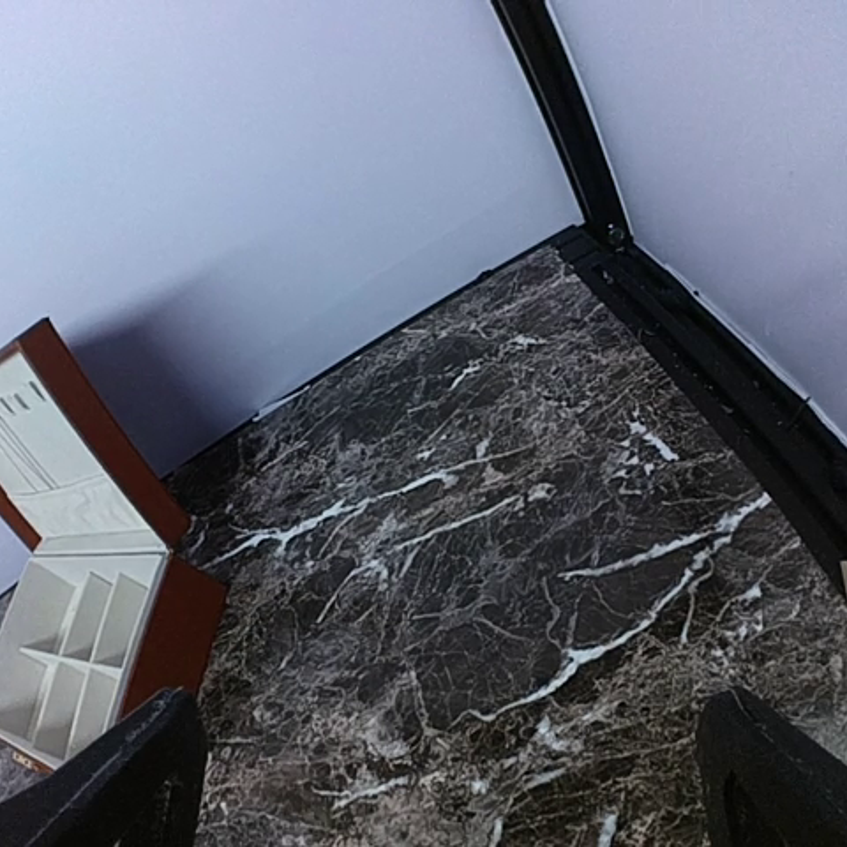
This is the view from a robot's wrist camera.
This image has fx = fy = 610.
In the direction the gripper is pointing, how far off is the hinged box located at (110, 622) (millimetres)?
232mm more.
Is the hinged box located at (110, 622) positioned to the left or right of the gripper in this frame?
Left, that's it.
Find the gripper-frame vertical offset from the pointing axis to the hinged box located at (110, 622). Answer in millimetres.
Move the gripper 222mm down.
